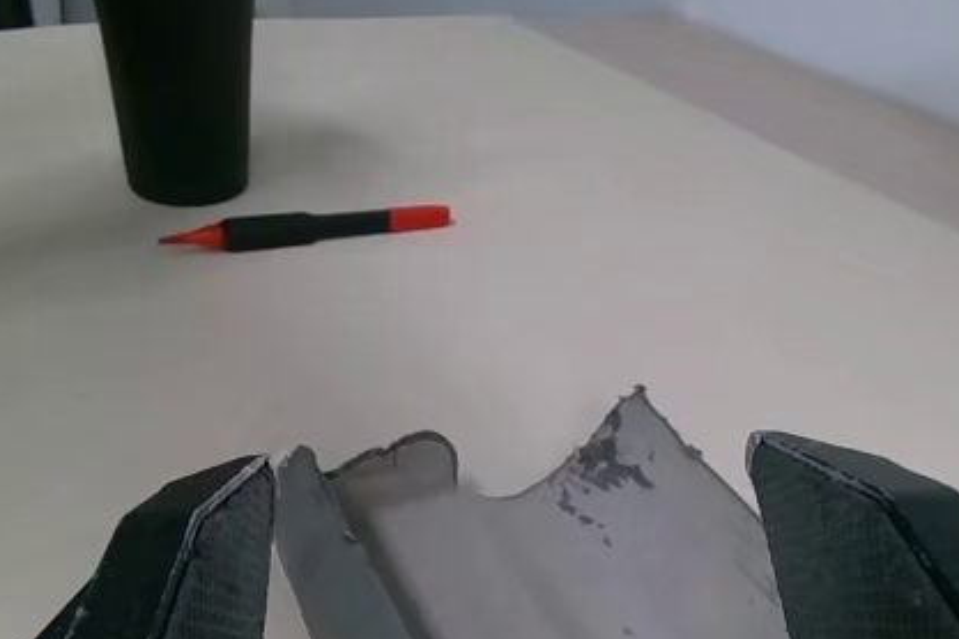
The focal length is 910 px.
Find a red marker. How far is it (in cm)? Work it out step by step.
Pixel: (300, 228)
Edges: (159, 241), (448, 217)
Size in the image = sqrt((448 - 159)**2 + (241 - 217)**2) = 290 px
Physical size ~ 13.5 cm
Distance = focal length * physical size / size in the image = 910 * 13.5 / 290 = 42.4 cm
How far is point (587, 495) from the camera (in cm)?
27.2
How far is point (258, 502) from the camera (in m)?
0.092
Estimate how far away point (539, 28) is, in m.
0.781
